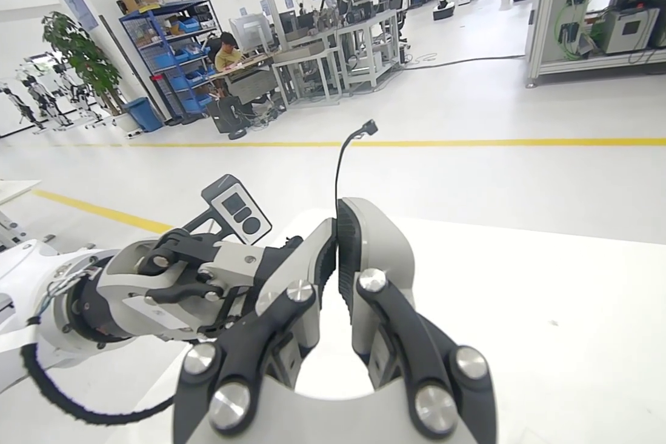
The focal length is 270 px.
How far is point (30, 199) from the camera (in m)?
3.43
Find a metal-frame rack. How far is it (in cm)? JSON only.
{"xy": [170, 70], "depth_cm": 445.7}
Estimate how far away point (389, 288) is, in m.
0.09
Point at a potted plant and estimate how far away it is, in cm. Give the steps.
Location: (62, 33)
Endpoints: (76, 71), (100, 49)
Span in pixels = sqrt((100 - 76)^2 + (71 - 49)^2) = 33 px
Real span ≈ 50.8 cm
Distance = focal length * real span / span in pixels = 270 * 50.8 / 33 = 415.6 cm
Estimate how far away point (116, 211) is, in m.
2.60
